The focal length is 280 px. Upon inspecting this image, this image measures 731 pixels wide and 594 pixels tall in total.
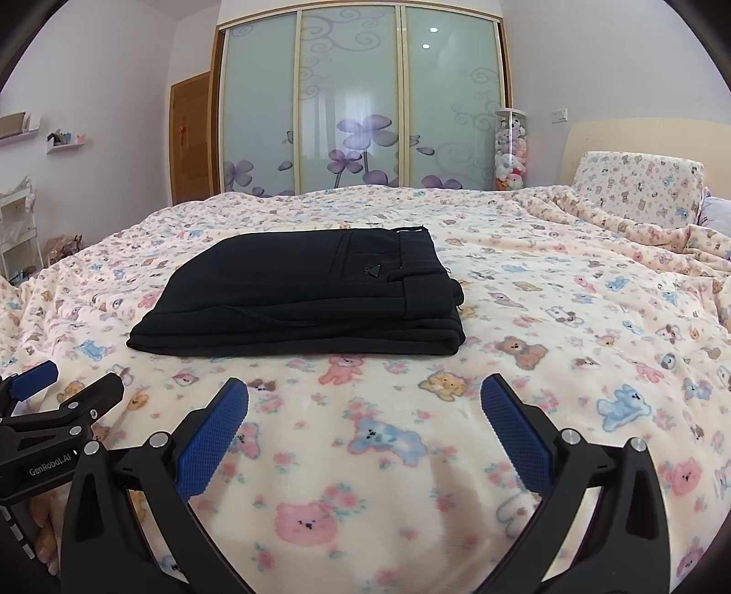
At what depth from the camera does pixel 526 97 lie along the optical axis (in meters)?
1.509

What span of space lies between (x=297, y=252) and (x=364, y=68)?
2.273m

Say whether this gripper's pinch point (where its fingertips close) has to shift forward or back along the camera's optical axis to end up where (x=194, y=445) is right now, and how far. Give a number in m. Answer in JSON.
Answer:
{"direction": "back", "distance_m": 0.066}

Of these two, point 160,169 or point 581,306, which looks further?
point 160,169

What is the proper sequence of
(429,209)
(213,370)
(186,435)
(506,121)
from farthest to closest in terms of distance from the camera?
(506,121) → (429,209) → (213,370) → (186,435)

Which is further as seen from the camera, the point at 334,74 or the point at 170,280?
the point at 334,74

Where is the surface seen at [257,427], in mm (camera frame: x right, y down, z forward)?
(-62, 75, 141)

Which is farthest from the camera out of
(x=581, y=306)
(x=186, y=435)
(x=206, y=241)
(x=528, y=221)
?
(x=528, y=221)

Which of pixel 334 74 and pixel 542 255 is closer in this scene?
pixel 542 255

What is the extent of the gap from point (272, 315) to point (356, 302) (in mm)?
69

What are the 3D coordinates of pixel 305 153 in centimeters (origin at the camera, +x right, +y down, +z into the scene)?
(-48.9, -116.9, 205.8)

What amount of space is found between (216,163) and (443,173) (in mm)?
1979

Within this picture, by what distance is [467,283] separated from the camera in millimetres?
329

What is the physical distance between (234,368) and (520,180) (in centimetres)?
222.7

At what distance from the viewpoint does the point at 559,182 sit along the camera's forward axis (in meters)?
1.193

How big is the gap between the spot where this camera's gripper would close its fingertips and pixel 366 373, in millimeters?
68

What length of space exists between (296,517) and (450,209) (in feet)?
2.913

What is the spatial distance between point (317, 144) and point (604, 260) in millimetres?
2172

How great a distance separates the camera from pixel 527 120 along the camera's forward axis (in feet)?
5.170

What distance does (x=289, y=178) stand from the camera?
7.058ft

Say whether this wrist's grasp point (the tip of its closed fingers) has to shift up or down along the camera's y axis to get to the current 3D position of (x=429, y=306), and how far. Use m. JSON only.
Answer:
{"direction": "up", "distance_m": 0.028}

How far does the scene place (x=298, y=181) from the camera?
2152mm

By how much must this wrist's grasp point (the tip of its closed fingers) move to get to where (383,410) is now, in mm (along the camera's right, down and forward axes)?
(10, 31, 30)

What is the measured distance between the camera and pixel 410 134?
6.445 feet

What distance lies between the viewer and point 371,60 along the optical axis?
168.3 centimetres

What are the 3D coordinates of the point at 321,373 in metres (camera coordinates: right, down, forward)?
(-0.031, 0.055, 0.196)

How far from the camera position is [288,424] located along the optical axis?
14.6 cm
